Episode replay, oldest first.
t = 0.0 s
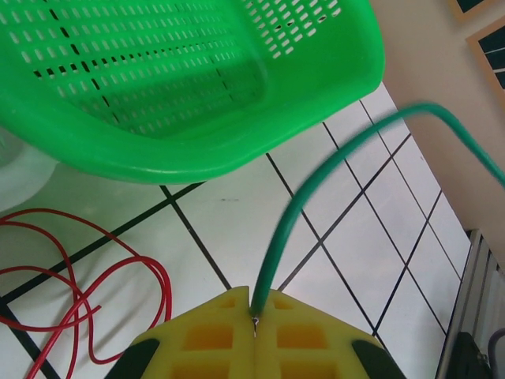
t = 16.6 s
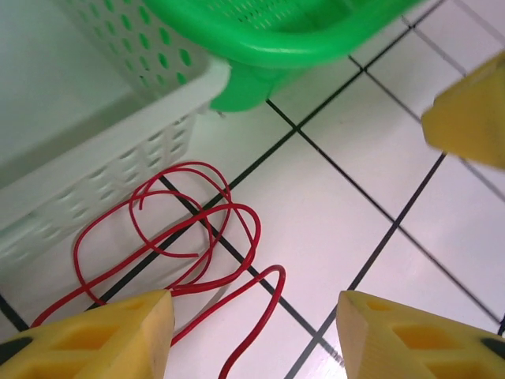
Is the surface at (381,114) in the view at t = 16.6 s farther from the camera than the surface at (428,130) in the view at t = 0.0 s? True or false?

false

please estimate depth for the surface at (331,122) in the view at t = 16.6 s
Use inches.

9.6 inches

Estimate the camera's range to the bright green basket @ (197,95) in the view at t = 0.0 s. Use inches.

9.4 inches

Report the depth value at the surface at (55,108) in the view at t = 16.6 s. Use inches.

7.4 inches

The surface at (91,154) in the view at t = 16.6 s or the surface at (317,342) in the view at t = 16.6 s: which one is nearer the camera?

the surface at (91,154) in the view at t = 16.6 s

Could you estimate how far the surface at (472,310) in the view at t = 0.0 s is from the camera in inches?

16.5 inches

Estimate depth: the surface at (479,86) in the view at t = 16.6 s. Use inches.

3.8 inches

